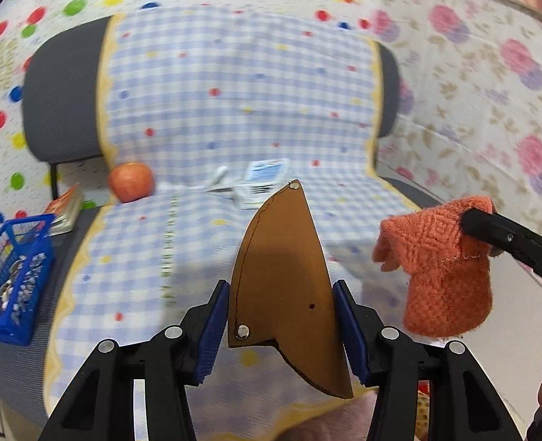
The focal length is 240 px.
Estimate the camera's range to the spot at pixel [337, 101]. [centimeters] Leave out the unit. 44.7
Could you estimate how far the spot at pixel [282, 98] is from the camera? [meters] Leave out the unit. 0.409
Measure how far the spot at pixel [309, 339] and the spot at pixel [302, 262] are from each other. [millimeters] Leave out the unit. 44
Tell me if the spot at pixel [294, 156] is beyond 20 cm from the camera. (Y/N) Y
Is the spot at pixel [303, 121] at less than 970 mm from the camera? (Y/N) Y
